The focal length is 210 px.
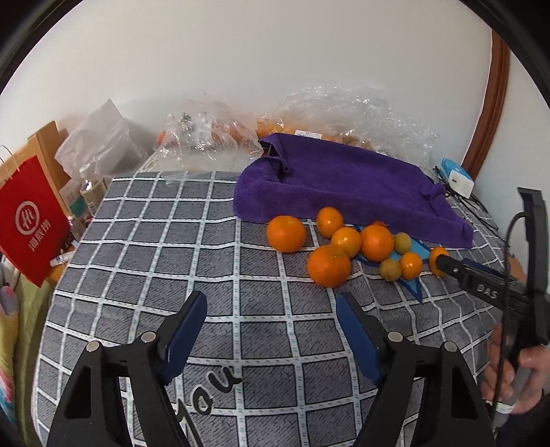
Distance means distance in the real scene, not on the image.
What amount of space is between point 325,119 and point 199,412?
0.534 meters

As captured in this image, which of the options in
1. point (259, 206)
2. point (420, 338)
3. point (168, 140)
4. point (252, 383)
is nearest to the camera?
point (252, 383)

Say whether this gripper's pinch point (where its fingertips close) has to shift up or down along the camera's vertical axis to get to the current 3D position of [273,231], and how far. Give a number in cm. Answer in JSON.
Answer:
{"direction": "up", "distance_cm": 4.2}

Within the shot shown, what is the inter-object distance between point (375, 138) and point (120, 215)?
0.521 m

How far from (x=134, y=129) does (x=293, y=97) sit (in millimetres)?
439

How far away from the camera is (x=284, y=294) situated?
0.178m

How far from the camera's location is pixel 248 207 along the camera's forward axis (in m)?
0.233

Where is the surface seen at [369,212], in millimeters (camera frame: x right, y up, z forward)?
(119, 32, 241)

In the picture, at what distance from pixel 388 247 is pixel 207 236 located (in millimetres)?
193

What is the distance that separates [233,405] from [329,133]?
0.496 meters

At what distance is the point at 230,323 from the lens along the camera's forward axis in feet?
0.504

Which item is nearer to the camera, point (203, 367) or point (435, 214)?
point (203, 367)

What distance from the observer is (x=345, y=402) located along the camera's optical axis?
0.373ft

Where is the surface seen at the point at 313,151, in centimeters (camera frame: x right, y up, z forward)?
(7.9, 16.7, 38.0)

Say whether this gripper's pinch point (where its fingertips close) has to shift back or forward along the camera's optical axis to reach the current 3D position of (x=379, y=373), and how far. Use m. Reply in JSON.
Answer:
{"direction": "back", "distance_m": 0.075}

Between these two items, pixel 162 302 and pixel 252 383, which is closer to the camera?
pixel 252 383

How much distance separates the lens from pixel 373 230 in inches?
8.11

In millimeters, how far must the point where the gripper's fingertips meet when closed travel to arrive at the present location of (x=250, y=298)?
48

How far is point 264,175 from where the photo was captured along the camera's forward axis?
0.242m

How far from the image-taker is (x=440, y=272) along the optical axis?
0.650ft

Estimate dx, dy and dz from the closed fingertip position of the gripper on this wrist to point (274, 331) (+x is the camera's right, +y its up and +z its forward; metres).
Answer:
(0.001, -0.037, 0.023)

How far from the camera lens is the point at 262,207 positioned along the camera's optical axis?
0.766 ft

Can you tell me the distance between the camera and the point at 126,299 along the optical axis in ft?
0.485

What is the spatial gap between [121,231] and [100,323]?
4.67 inches

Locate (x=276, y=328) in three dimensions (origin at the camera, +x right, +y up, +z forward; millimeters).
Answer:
(3, -71, 155)

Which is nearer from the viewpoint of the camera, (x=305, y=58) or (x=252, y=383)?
(x=252, y=383)

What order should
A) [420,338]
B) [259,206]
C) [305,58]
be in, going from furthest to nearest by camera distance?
[305,58]
[259,206]
[420,338]
